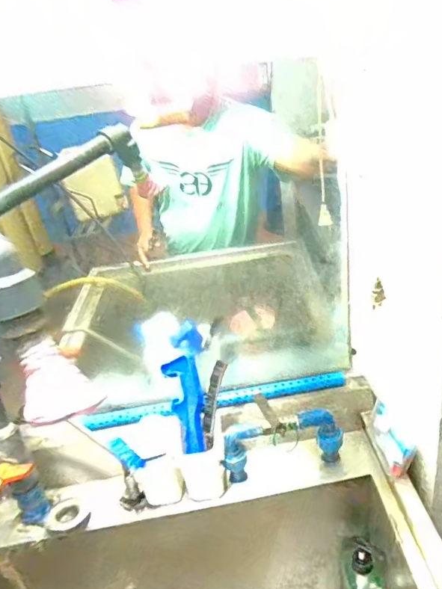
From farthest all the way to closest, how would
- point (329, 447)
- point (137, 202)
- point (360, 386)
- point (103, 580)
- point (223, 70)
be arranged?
point (137, 202) > point (223, 70) > point (103, 580) > point (360, 386) > point (329, 447)

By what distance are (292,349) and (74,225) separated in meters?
2.284

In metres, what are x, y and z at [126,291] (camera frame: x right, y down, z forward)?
(-0.287, -0.007, 1.427)

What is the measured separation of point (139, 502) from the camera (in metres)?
0.741

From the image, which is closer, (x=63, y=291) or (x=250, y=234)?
(x=63, y=291)

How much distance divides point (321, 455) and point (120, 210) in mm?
2147

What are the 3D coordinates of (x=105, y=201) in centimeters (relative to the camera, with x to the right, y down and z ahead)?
(-61.6, -50.5, 250.2)

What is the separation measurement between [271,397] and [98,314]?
0.742 metres

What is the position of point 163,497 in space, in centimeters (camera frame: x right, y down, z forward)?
(-9.1, 33.4, 73.6)

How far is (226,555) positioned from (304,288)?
70.0cm

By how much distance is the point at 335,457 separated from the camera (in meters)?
0.747

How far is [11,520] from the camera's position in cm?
77.6

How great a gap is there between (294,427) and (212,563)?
21.44 inches

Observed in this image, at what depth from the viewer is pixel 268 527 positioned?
3.404 feet

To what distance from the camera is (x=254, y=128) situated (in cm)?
131.0

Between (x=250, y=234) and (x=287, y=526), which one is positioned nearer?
(x=287, y=526)

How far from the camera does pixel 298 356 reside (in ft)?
2.781

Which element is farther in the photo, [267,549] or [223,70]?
[223,70]

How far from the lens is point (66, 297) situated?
1314 mm

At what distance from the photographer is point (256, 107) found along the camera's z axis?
4.234 feet

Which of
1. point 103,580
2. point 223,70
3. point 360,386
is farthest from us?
point 223,70

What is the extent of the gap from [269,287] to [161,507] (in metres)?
0.404

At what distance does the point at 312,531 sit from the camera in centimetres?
100.8
